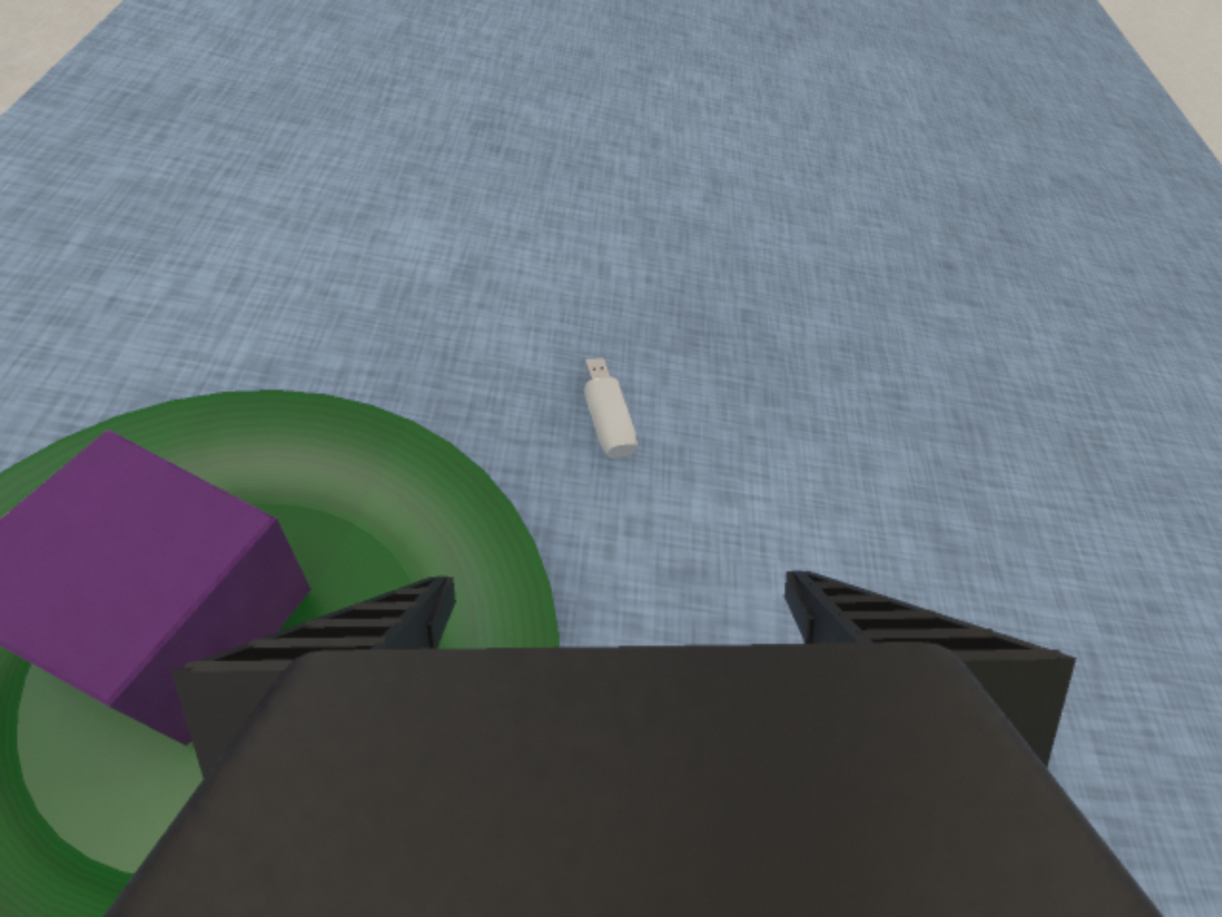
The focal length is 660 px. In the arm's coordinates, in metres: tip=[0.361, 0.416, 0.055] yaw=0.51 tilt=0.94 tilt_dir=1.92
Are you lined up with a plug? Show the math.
Plug: at (608, 411)
Where the gripper would land if lowered straight down: (577, 660)
Offset right in the picture ≈ 0.009 m
Offset up in the picture ≈ 0.097 m
Picture right, in the arm's axes = (cos(yaw), sin(yaw)) = (cos(0.51), sin(0.51)) = (0.873, 0.488)
Picture up, in the arm's axes = (-sin(yaw), cos(yaw)) = (-0.488, 0.873)
Move = offset right × picture right + offset up × picture up = 0.009 × (0.873, 0.488) + 0.097 × (-0.488, 0.873) = (-0.039, 0.089) m
New position = tip + move = (0.361, 0.416) + (-0.039, 0.089) = (0.322, 0.505) m
Distance to move = √((-0.039)² + 0.089²) = 0.097 m
Lined up (within 0.02 m)? 0.097 ≥ 0.02, so no
